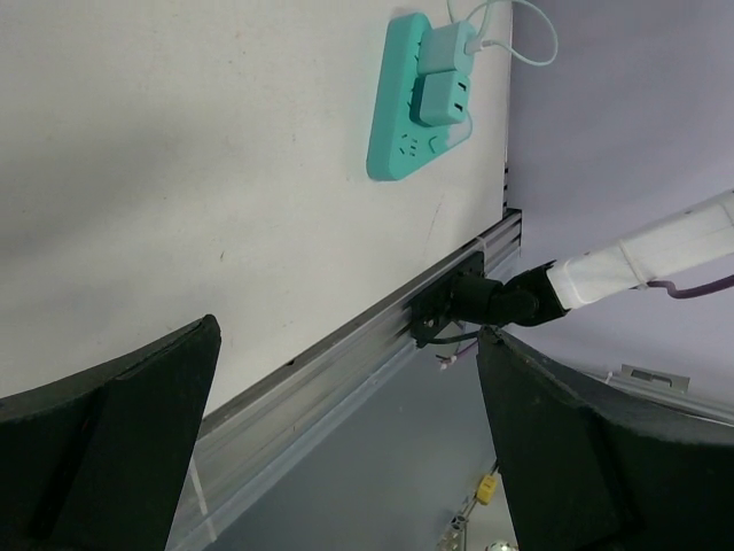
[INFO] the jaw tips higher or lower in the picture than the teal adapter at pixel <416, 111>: lower
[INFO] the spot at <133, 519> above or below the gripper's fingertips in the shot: below
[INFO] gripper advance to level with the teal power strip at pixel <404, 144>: 28 cm
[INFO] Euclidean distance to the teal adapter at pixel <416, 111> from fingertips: 31 cm
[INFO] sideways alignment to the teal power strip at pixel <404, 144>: 4 cm to the right
